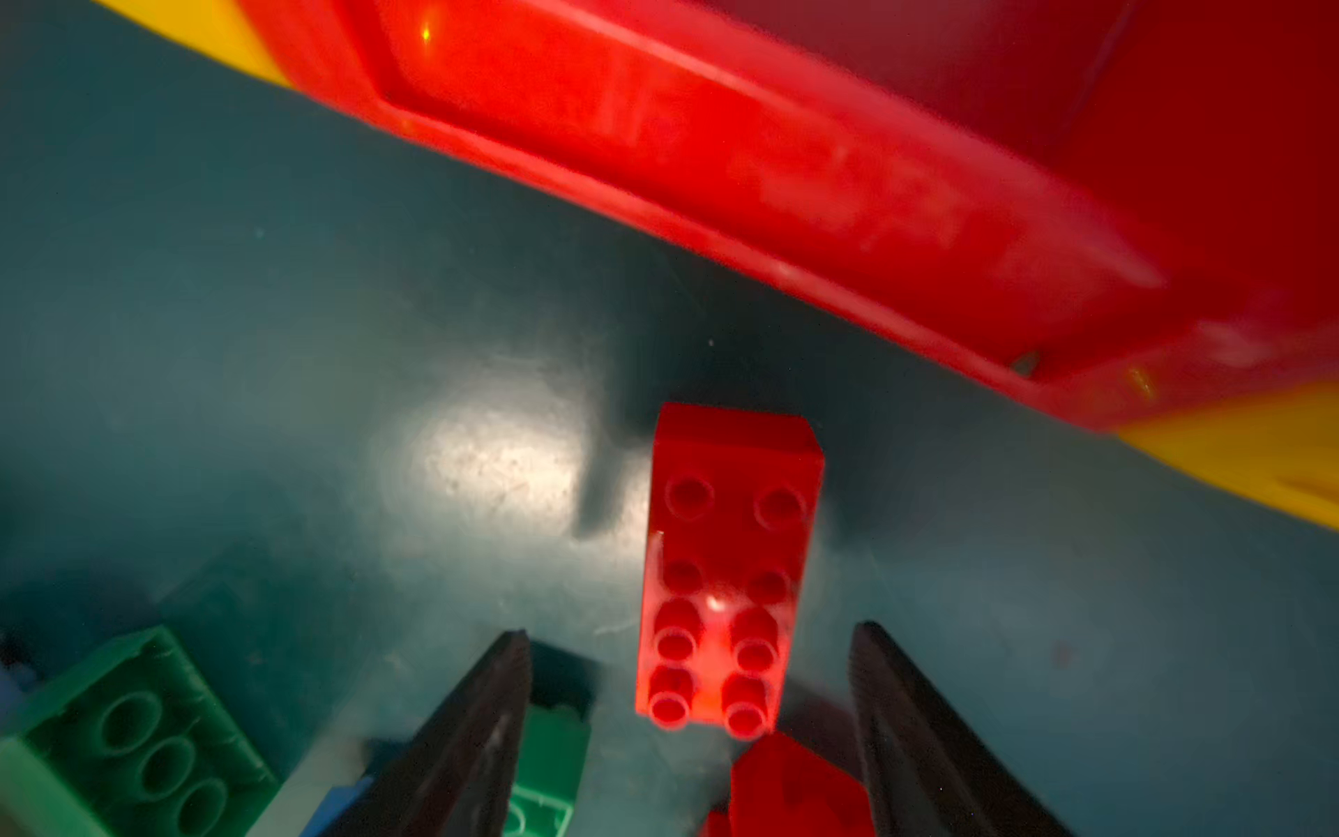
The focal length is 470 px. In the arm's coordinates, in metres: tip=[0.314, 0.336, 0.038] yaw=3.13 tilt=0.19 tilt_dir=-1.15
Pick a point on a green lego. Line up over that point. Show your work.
Green lego: at (127, 757)
Spot straight below the gripper: (664, 655)
Error right in the image ≈ -0.141 m
Error up in the image ≈ -0.044 m
Image right, in the arm's axes = (cos(yaw), sin(yaw)) = (cos(3.13), sin(3.13)) = (-1.000, 0.012)
Image up, in the arm's axes = (-sin(yaw), cos(yaw)) = (-0.012, -1.000)
Move = error right × image right + error up × image up = -0.141 × (-1.000, 0.012) + (-0.044) × (-0.012, -1.000) = (0.142, 0.042) m
Target = tip + move = (0.314, 0.336) + (0.142, 0.042) = (0.456, 0.378) m
Length of the move = √(0.142² + 0.042²) = 0.148 m
Lined up before the move (within 0.02 m)? 0.148 ≥ 0.02, so no
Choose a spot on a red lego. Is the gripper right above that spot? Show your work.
Red lego: at (736, 469)
Spot straight below the gripper: (664, 655)
Error right in the image ≈ 0.014 m
Error up in the image ≈ 0.038 m
Image right, in the arm's axes = (cos(yaw), sin(yaw)) = (cos(3.13), sin(3.13)) = (-1.000, 0.012)
Image up, in the arm's axes = (-sin(yaw), cos(yaw)) = (-0.012, -1.000)
Move = error right × image right + error up × image up = 0.014 × (-1.000, 0.012) + 0.038 × (-0.012, -1.000) = (-0.014, -0.038) m
Target = tip + move = (0.314, 0.336) + (-0.014, -0.038) = (0.300, 0.298) m
Length of the move = √((-0.014)² + (-0.038)²) = 0.040 m
Lined up (within 0.02 m)? 0.040 ≥ 0.02, so no
